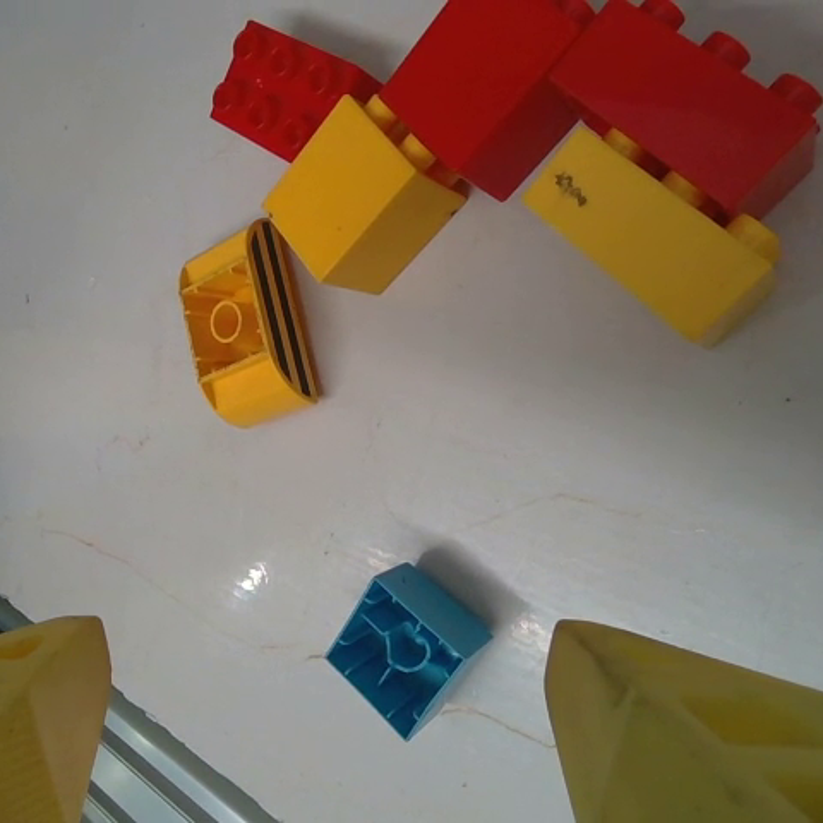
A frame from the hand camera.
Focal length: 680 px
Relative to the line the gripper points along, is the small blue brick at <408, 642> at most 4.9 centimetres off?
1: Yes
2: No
2: No
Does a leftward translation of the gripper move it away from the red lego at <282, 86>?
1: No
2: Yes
1: No
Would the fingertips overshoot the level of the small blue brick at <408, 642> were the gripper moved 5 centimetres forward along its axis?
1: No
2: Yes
1: No
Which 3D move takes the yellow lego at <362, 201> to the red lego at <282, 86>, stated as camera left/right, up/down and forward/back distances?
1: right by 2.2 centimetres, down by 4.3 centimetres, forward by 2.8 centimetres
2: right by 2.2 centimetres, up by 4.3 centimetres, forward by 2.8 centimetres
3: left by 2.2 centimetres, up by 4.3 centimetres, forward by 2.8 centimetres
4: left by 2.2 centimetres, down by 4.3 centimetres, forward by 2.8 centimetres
3: left by 2.2 centimetres, up by 4.3 centimetres, forward by 2.8 centimetres
